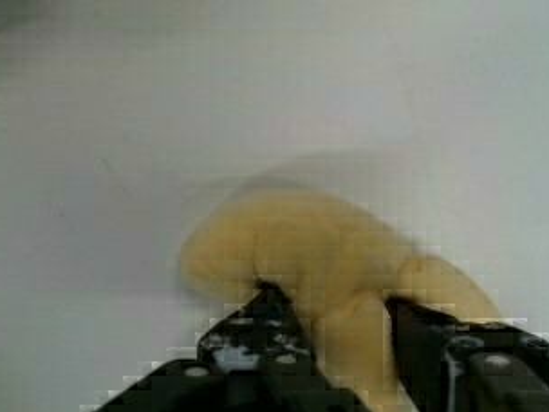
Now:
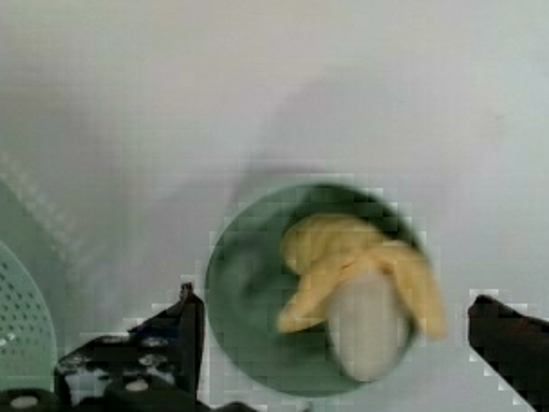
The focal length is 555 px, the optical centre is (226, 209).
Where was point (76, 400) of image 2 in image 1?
on the gripper
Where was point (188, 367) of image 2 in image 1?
on the gripper
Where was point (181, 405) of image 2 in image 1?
on the gripper
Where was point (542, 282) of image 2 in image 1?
out of view
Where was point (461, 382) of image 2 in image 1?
out of view
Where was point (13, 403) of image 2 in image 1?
on the gripper
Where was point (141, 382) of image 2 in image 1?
on the gripper
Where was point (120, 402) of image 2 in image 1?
on the gripper
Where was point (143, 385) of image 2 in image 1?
on the gripper
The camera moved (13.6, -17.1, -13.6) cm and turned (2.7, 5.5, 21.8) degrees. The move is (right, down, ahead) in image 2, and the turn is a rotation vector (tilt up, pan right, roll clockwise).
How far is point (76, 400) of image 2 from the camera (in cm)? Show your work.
Match in image 1: it moves with the camera, so can't triangulate
Depth ≈ 10.4 cm
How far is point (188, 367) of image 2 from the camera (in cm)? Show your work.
Match in image 1: it moves with the camera, so can't triangulate
Depth ≈ 11.7 cm
